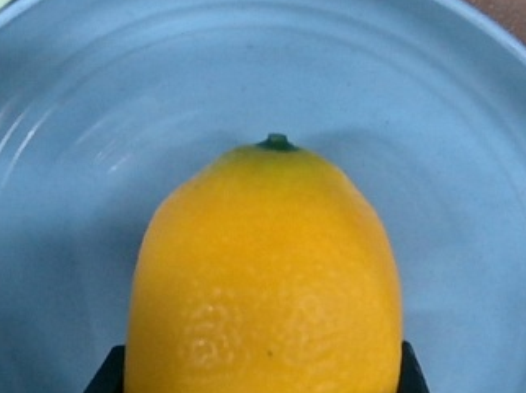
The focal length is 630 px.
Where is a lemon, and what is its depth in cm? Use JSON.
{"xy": [263, 349], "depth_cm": 11.6}
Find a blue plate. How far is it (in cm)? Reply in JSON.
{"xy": [156, 57], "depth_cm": 15.5}
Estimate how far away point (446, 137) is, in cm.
15.2
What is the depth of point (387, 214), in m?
0.163
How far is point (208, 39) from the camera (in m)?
0.153
